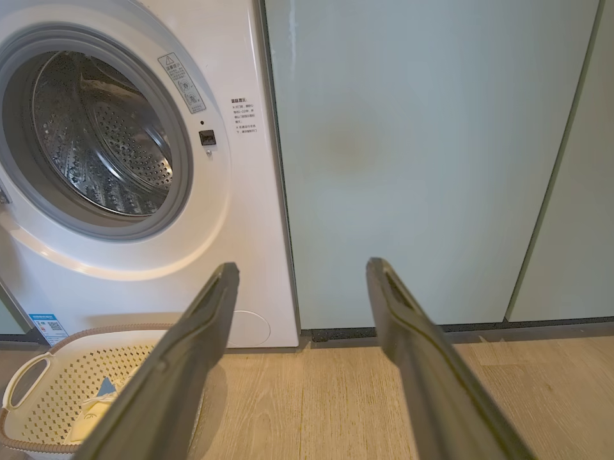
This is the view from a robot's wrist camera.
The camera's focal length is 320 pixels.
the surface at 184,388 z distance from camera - 8 cm
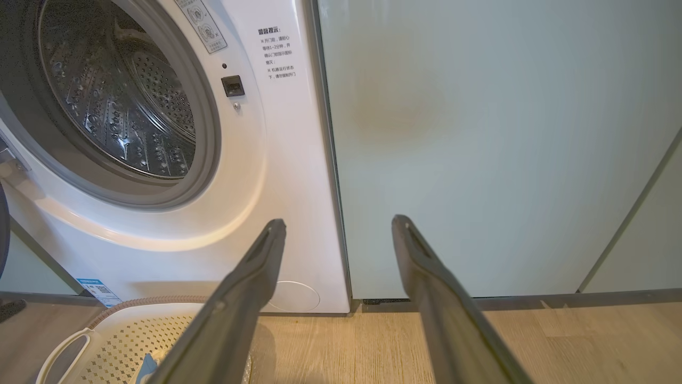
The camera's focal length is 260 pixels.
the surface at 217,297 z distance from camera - 8 cm
